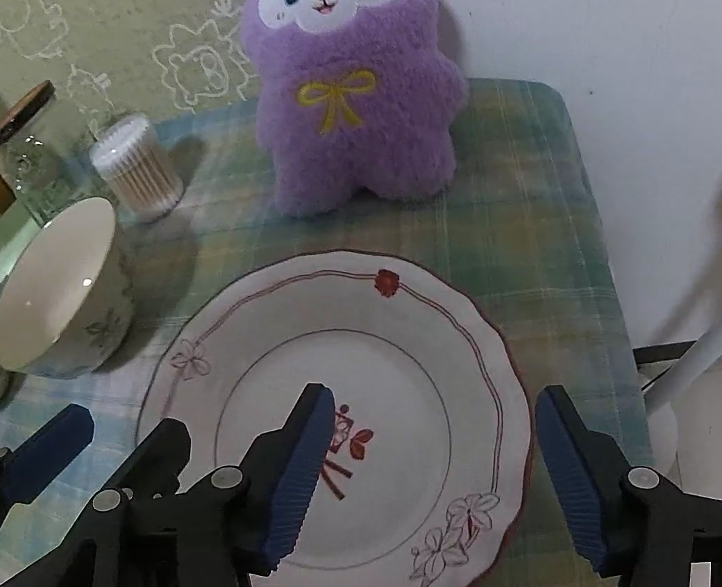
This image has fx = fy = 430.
Question: Compared with the surface at <525, 335>, is the surface at <679, 189> closer to the camera?
A: Yes B: No
Answer: B

Question: between the surface at <663, 460> and the surface at <232, 325> which is further from camera
A: the surface at <232, 325> B: the surface at <663, 460>
Answer: B

Question: Less than 10 inches from the camera: is that where the surface at <407, 490> is?
A: Yes B: No
Answer: A

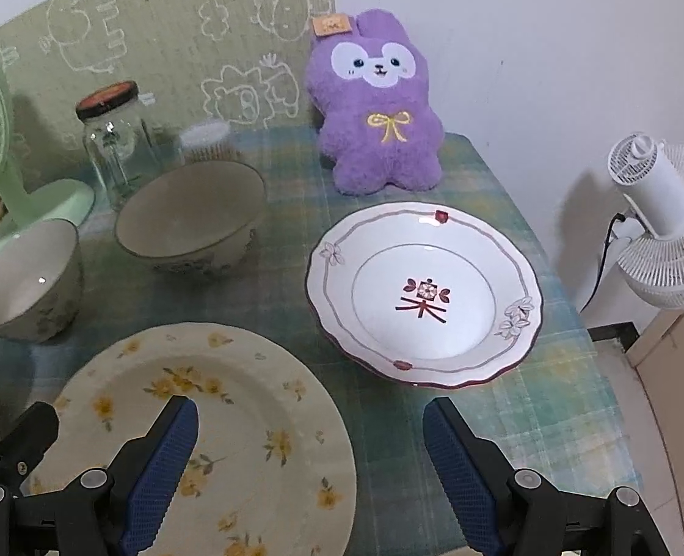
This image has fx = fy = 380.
Question: Compared with the surface at <609, 481>, is the surface at <537, 355> closer to the camera?
A: Yes B: No
Answer: B

Question: between the surface at <229, 249> and the surface at <209, 465> which is further from camera
A: the surface at <209, 465> B: the surface at <229, 249>
Answer: B

Question: Less than 20 inches from the camera: is that where the surface at <3, 346> is?
A: Yes B: No
Answer: A

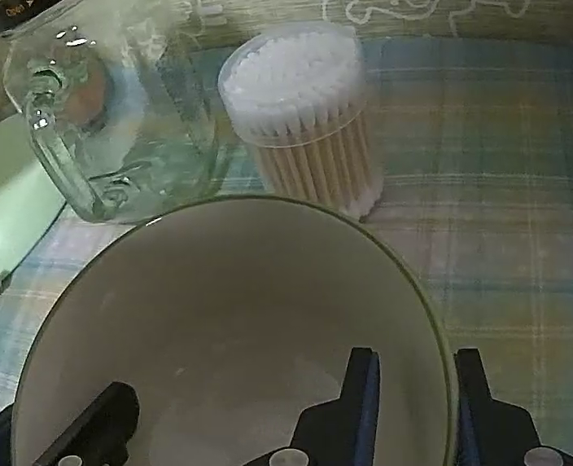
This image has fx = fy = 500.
Question: Compared with the surface at <107, 37>, is the surface at <456, 8> closer to the camera?
A: Yes B: No
Answer: B

Question: between the surface at <244, 107> and the surface at <53, 235> which is further from camera
A: the surface at <53, 235> B: the surface at <244, 107>
Answer: A

Question: Less than 20 inches from the camera: is that where the surface at <533, 48> is?
A: No B: Yes
Answer: B

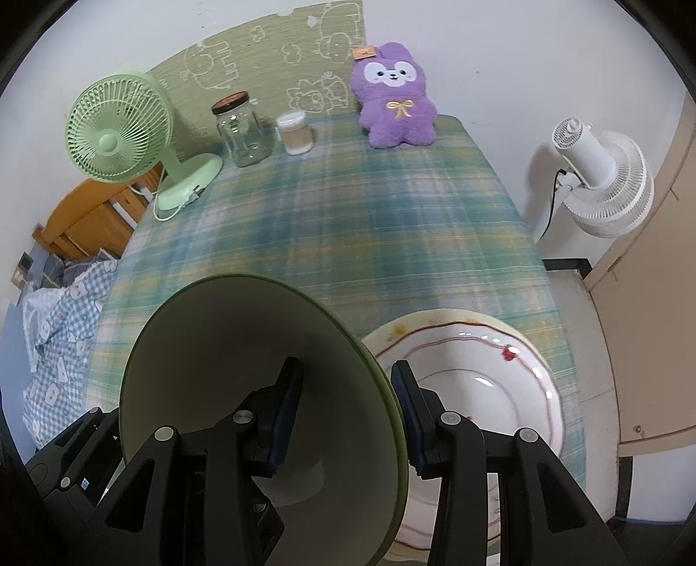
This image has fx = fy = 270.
Question: Compared with the surface at <229, 326>, is the surface at <476, 309> closer to the camera?
A: Yes B: No
Answer: B

Question: between the surface at <133, 222> and the surface at <479, 236> which is further from camera
A: the surface at <479, 236> B: the surface at <133, 222>
Answer: B

Question: Less than 20 inches from the camera: is that where the surface at <482, 233> is?
A: Yes B: No
Answer: A

